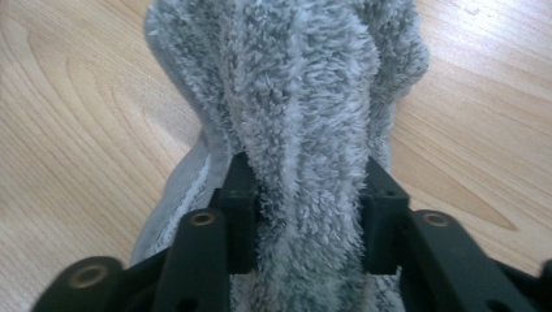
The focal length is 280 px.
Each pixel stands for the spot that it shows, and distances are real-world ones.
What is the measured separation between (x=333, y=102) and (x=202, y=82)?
45 mm

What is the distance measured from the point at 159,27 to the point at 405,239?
93mm

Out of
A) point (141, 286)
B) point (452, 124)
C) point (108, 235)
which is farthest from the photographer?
point (452, 124)

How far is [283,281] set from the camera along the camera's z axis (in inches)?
3.21

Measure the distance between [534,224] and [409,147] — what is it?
0.063 meters

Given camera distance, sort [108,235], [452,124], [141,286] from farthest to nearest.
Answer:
1. [452,124]
2. [108,235]
3. [141,286]

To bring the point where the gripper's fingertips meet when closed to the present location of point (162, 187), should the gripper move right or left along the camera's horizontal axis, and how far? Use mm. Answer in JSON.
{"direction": "left", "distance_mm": 57}

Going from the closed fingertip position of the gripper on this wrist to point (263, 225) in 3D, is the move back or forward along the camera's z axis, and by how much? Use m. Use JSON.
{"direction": "back", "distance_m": 0.030}

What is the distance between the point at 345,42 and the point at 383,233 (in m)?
0.051

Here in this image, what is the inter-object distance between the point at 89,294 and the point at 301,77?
0.064m

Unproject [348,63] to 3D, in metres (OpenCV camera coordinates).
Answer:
(0.019, -0.024, 0.074)

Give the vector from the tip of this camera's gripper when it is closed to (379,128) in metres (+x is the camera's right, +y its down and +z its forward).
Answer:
(0.034, -0.018, 0.005)

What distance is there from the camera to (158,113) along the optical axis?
0.455 feet

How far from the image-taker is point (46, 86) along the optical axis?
14.2cm

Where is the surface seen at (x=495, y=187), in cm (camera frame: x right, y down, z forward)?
(10.3, 1.5, 13.2)

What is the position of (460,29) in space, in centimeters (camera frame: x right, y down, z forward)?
(10.9, -7.5, 16.5)

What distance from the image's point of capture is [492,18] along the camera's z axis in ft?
0.556

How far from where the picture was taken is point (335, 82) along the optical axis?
74 millimetres

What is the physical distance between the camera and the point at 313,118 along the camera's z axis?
0.075m

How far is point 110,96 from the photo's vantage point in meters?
0.141

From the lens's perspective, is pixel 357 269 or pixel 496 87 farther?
pixel 496 87

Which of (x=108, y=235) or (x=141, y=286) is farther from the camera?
(x=108, y=235)

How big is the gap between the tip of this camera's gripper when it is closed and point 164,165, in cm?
6.2

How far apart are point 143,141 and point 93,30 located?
0.251 feet

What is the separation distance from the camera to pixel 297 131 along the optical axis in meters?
0.076

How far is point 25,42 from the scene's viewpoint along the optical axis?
15.1cm

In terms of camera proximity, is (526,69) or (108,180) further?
(526,69)
